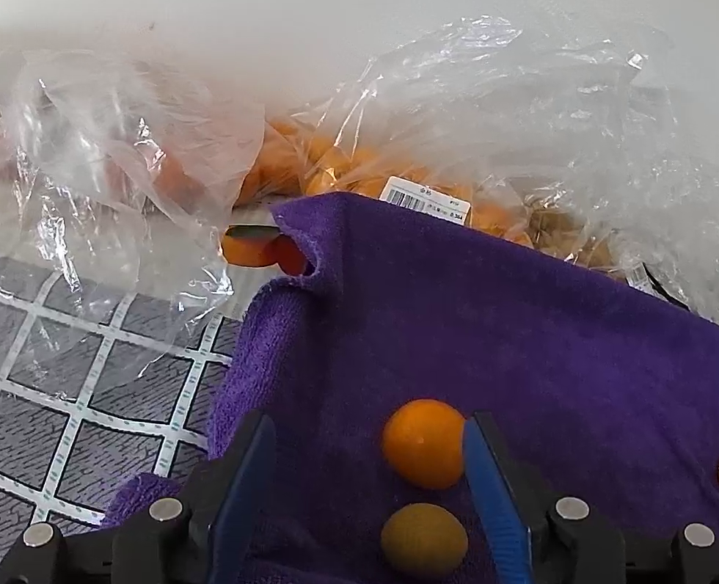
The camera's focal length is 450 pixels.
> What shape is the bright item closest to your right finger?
Round, like a ball
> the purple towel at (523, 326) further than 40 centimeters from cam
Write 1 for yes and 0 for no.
0
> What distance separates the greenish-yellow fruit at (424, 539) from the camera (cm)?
12.3
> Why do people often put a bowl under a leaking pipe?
To catch the dripping water
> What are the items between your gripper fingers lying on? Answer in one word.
Towel
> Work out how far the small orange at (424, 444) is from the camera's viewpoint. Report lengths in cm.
14.7
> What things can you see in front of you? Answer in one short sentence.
I can see an orange, a brownish-green fruit, a purple towel, clear plastic bags with orange fruit and a grey cloth with a white grid.
